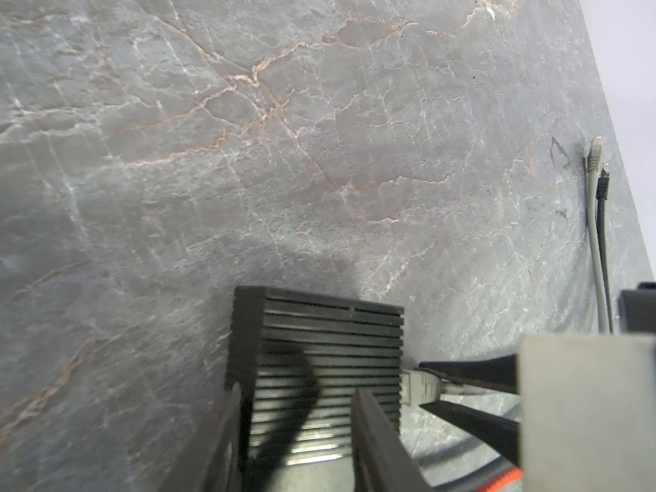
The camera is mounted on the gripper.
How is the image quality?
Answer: The image is somewhat soft and hazy, with the nearest parts blurred.
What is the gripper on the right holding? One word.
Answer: Plug
Please report the distance between the lens and pixel 485,449. Answer in millimeters. Number only.
Answer: 204
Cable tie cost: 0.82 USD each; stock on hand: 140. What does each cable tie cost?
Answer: Each cable tie costs 0.82 USD.
Camera-to-plug at 421,387 range, in millimeters? Number only.
Answer: 158
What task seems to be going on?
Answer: A cable's plug seems to be being put into or pulled out of a black slotted box.
Looking at this photo, would you say the spot at 320,344 is nearer to the camera than pixel 317,115? Write 1 for yes and 0 for no.
Answer: 1
